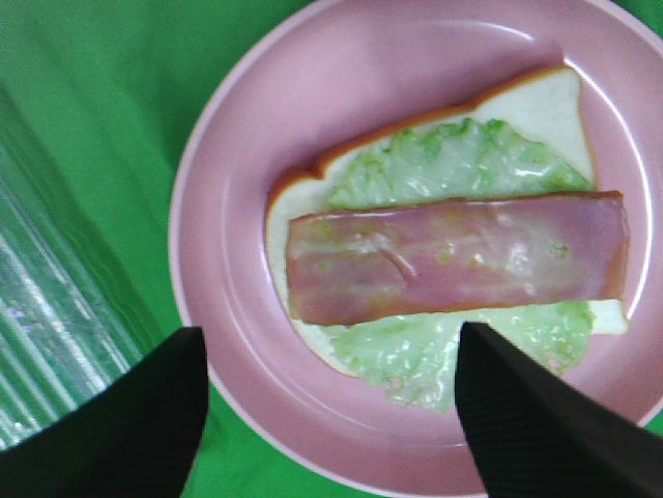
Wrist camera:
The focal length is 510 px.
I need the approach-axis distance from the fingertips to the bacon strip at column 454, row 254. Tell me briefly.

Looks like 7.2 centimetres.

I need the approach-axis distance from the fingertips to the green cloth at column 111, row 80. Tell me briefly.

Looks like 11.5 centimetres.

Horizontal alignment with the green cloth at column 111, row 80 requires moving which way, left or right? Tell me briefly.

Left, no doubt.

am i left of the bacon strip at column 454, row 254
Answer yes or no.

yes

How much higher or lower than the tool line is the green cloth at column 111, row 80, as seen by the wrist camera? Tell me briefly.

About 5.4 centimetres up.

